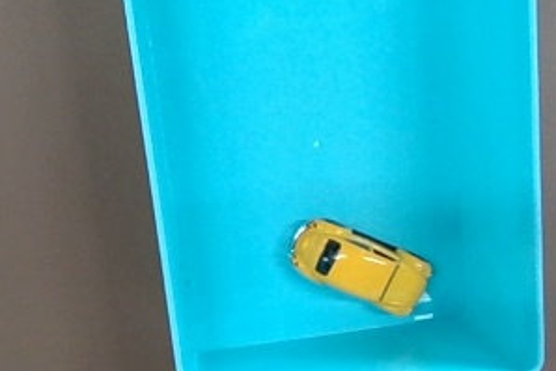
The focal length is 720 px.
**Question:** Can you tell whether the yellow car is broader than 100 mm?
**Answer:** no

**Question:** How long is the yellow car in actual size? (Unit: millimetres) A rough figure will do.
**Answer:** 104 mm

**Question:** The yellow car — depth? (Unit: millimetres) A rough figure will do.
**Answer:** 522 mm

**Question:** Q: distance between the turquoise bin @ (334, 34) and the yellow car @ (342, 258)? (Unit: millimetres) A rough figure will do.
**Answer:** 162 mm

